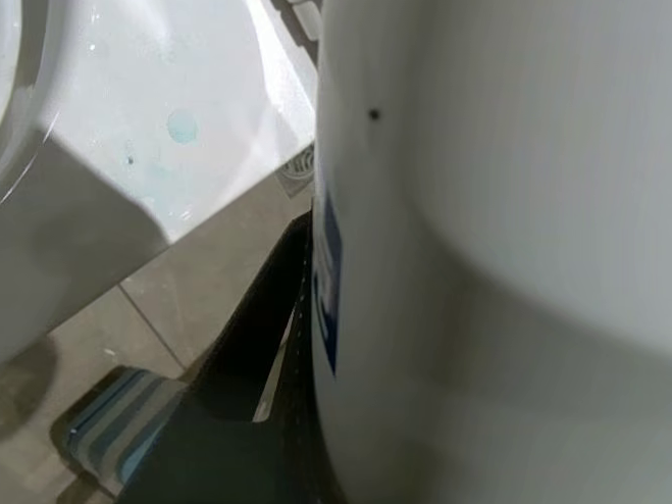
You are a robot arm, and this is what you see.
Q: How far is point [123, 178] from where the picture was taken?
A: About 296 mm.
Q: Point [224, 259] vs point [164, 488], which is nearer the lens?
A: Point [164, 488].
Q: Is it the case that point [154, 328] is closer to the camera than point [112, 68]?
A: No.
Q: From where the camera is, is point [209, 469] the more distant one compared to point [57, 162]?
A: No.
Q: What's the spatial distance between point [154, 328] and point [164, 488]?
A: About 700 mm.
